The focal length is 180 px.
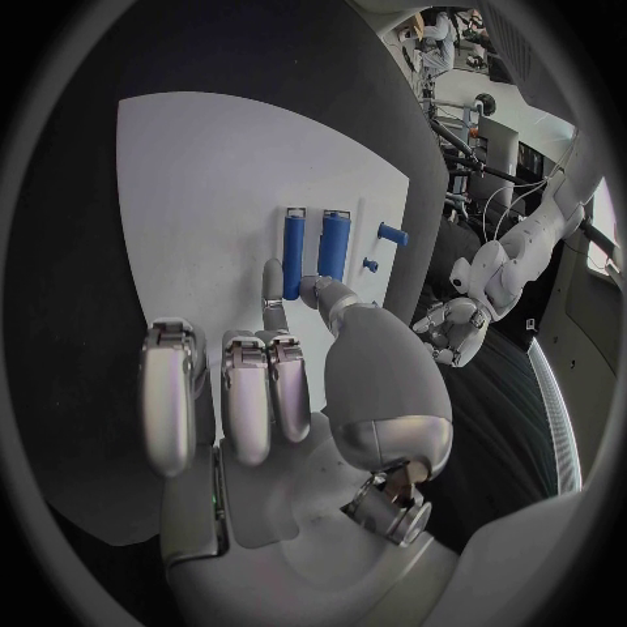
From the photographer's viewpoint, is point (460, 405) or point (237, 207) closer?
point (237, 207)

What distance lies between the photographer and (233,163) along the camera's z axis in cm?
9.9

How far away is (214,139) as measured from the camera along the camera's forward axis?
0.275 feet

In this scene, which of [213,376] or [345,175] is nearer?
[213,376]

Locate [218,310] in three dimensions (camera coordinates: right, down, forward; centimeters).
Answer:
(-7.4, -0.2, 13.2)

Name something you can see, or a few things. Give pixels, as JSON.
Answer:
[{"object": "narrow blue bar", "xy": [293, 241]}]

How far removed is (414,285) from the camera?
1.757 feet

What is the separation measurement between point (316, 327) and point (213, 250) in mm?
143

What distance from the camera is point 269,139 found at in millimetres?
107

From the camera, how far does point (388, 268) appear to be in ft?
1.041

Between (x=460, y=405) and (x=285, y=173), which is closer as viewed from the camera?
(x=285, y=173)

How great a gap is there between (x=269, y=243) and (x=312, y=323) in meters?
0.099

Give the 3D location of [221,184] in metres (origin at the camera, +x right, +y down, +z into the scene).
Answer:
(-0.061, -0.071, 0.100)

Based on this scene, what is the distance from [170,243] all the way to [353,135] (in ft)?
0.652

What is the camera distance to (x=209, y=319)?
0.129 meters

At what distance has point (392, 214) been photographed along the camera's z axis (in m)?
0.256

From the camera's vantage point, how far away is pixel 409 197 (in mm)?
301

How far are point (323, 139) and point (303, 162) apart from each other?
1.22 inches
